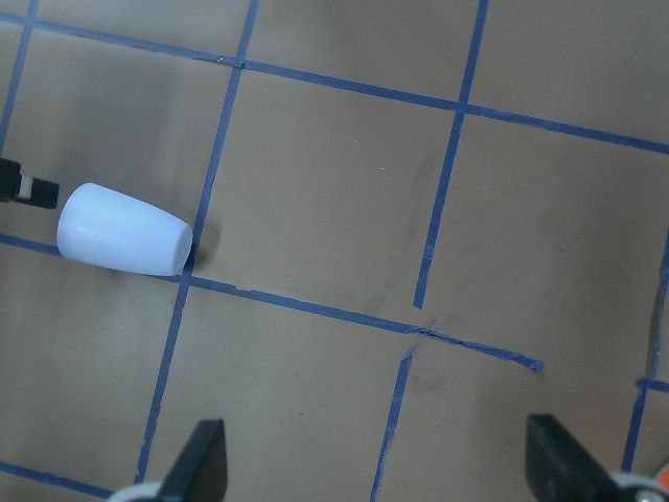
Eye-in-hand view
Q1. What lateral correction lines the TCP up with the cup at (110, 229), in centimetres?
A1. Left: 22.5 cm

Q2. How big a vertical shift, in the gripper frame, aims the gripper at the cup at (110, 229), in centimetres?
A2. Up: 4.9 cm

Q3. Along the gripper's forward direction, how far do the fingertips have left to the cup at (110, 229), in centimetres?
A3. Around 29.4 cm

